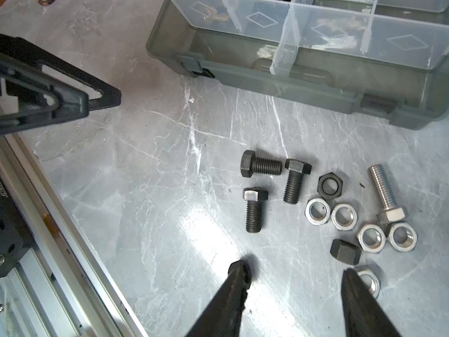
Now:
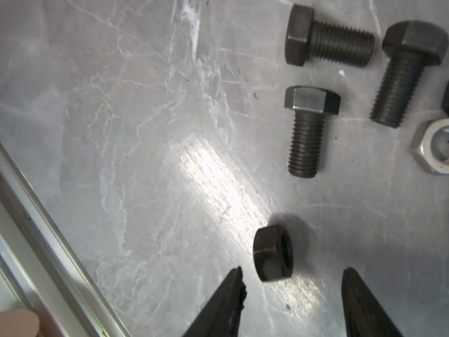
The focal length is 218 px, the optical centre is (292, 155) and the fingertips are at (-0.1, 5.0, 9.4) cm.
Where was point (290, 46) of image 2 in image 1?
[242, 171]
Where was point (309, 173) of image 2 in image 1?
[256, 230]
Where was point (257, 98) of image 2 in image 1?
[230, 192]
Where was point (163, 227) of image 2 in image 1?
[178, 270]
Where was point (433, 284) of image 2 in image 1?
[325, 285]
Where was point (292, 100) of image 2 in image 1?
[244, 196]
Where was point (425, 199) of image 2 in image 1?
[316, 238]
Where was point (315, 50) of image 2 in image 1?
[255, 170]
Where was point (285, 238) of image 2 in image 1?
[246, 267]
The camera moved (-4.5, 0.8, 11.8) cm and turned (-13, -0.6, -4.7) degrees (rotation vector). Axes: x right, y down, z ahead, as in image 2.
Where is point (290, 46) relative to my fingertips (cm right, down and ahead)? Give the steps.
In image 1: (242, 171)
Lens distortion: small, but non-square pixels can throw off triangulation
Estimated depth ≈ 9.9 cm
Right of the camera ≈ -0.1 cm
Down from the camera ≈ -4.6 cm
Offset = (right, down, depth) - fingertips = (-0.1, -4.6, 9.9) - (-0.1, 5.0, 9.4) = (0.0, -9.6, 0.5) cm
Between the fingers? no
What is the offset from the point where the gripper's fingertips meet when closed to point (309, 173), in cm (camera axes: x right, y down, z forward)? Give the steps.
In image 1: (256, 230)
Lens distortion: small
Corrected for the turn = (256, 230) rotated by (13, 0.6, 4.7) degrees = (256, 175)
Parallax in x = 256 - 309 = -53 px
Pixels from centre = 256 - 292 = -36 px
Depth = (focal length * move right - pixels from centre * move ahead) / parallax = (218 * (-4.5) - (-36) * 11.8) / (-53) = (-981 - (-424.8)) / (-53) = -556.2 / (-53) = 10.5 cm
Right of the camera = (x - centre x) * depth / focal length = (309 - 292) * 10.5 / 218 = 0.8 cm
Down from the camera = (y - centre y) * depth / focal length = (173 - 155) * 10.5 / 218 = 0.9 cm
Offset = (right, down, depth) - fingertips = (0.8, 0.9, 10.5) - (-0.1, 5.0, 9.4) = (0.9, -4.1, 1.1) cm
Between the fingers? no
